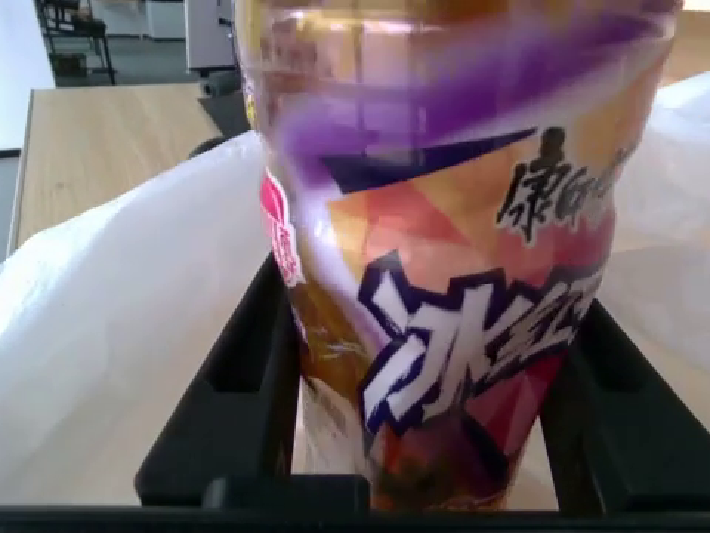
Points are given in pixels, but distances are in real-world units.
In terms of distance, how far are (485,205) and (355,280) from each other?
0.021 metres

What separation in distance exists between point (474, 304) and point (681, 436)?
0.038 meters

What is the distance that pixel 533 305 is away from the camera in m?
0.069

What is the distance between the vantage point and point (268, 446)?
7.2 cm

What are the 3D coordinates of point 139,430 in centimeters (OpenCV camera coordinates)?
(-8.6, 6.6, 19.6)

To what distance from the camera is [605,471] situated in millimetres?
69

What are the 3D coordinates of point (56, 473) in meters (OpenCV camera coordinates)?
(-0.112, 0.078, 0.184)

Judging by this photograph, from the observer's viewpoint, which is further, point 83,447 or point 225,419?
point 83,447

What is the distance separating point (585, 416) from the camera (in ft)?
0.249

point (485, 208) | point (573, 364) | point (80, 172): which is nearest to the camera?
point (485, 208)

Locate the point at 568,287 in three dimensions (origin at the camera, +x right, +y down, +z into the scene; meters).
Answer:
(0.032, 0.003, 0.071)

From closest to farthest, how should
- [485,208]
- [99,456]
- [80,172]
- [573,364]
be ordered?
[485,208] < [573,364] < [99,456] < [80,172]

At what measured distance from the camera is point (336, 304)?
0.073m

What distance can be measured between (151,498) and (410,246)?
0.156 feet

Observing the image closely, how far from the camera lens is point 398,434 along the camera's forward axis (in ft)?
0.262

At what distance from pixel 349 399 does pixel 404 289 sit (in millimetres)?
26

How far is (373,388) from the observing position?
0.077 meters

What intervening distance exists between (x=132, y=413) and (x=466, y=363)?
0.175 m

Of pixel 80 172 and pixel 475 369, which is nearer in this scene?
pixel 475 369

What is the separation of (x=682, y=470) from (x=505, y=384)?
0.087 feet

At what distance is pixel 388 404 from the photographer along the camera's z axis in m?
0.077

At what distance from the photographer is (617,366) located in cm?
8.2

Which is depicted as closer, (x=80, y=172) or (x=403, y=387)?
(x=403, y=387)
